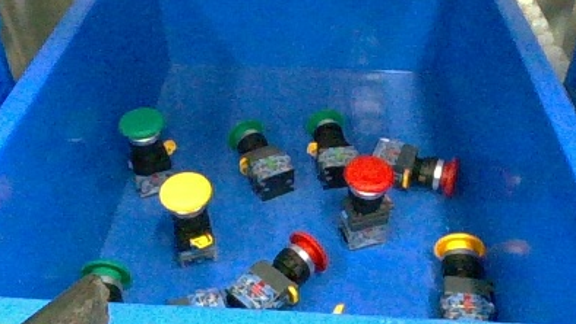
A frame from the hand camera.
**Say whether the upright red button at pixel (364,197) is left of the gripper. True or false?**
false

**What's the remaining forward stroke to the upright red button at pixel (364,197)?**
320 millimeters

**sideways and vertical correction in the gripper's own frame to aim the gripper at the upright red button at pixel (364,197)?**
right by 53 millimeters / down by 184 millimeters

